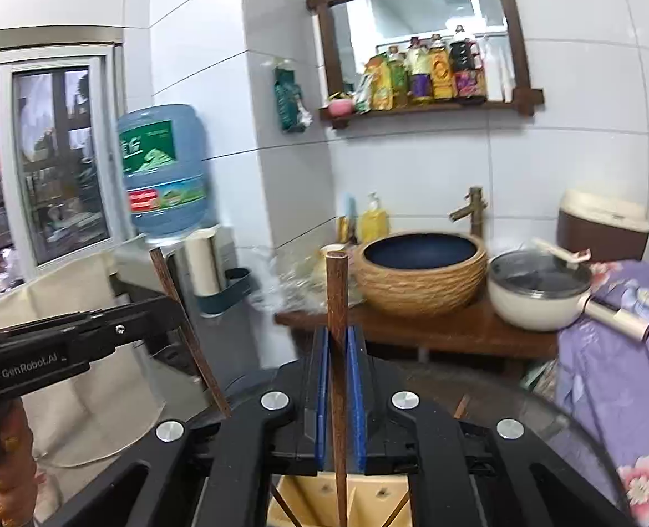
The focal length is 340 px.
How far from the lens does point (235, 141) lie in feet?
3.129

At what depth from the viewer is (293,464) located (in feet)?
0.226

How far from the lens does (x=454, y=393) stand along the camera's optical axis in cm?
59.4

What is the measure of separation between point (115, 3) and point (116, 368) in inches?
53.64

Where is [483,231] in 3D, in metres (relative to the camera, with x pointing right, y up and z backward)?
(0.516, 0.099, -1.023)

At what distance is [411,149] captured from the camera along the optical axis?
3.648 feet

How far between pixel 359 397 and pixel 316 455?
0.022m

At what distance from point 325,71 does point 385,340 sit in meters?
0.956

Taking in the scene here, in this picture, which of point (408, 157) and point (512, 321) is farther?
point (408, 157)

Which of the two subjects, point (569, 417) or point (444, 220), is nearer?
point (569, 417)

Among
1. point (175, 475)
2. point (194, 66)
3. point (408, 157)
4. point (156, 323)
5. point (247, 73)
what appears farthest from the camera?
point (408, 157)

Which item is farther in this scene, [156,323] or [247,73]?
[247,73]

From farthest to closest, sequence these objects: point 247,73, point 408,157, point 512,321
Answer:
1. point 408,157
2. point 247,73
3. point 512,321

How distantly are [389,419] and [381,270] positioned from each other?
0.782 metres

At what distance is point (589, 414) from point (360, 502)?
582mm

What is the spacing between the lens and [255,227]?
1026mm

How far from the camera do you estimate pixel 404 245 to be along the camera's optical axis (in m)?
1.099

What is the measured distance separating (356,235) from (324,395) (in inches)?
46.23

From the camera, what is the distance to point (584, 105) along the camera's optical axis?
759 mm

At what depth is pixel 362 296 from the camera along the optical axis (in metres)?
0.988

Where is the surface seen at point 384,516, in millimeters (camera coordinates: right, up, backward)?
(64, -286, -302)

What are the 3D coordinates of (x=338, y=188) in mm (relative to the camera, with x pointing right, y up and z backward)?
(54, 292, -1300)

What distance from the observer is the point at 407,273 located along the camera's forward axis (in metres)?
0.811
